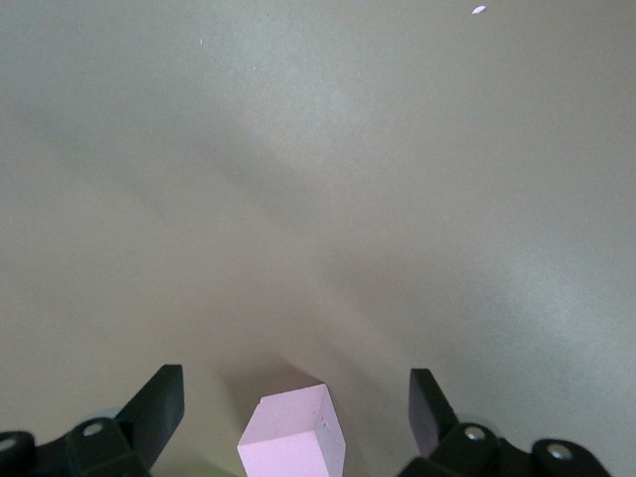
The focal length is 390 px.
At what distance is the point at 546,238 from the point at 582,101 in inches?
3.96

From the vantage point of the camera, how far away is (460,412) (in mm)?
317

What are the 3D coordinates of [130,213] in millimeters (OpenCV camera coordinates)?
(-164, -25, 330)

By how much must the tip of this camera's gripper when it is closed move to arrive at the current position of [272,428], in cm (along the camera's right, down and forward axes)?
(-2.6, 7.7, 12.3)

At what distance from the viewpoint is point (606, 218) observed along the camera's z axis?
28.1 cm

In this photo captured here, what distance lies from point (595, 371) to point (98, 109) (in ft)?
1.489

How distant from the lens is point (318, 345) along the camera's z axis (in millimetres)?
325

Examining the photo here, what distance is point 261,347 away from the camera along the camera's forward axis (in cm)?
33.2

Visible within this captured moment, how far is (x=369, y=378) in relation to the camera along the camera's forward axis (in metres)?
0.324

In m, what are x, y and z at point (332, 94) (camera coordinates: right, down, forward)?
(0.009, -0.113, 0.294)

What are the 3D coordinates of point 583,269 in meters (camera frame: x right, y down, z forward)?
(0.198, 0.020, 0.288)

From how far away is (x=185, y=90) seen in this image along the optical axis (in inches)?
12.15

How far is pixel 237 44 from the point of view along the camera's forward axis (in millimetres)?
298

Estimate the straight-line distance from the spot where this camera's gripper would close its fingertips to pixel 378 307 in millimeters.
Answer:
160

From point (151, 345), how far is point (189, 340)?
0.037 m

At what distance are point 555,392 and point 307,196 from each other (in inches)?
9.90

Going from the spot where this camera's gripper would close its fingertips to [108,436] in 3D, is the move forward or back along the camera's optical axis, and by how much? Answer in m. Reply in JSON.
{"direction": "back", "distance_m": 0.063}

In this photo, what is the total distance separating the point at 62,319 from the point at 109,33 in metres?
0.255

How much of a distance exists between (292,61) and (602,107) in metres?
0.227

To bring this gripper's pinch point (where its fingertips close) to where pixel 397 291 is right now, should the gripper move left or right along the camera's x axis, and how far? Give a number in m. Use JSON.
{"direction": "right", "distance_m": 0.072}

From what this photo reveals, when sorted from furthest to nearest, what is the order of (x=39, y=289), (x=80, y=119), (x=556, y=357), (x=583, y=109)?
(x=39, y=289)
(x=80, y=119)
(x=556, y=357)
(x=583, y=109)

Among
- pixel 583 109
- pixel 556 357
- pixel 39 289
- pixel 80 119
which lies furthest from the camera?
pixel 39 289

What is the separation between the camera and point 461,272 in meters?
0.301

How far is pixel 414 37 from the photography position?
28.1cm

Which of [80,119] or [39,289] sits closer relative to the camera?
[80,119]

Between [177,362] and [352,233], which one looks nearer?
[352,233]
